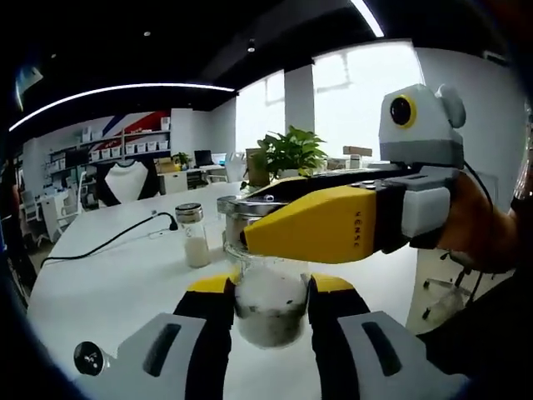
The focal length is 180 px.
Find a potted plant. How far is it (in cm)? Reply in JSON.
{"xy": [291, 154], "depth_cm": 85.7}
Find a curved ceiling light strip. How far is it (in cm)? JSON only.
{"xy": [151, 85], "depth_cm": 223.5}
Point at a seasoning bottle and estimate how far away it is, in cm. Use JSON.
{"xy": [189, 214], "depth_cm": 28.6}
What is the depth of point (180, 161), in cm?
284.1
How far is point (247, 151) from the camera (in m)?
1.14
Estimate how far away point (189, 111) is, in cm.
438.4
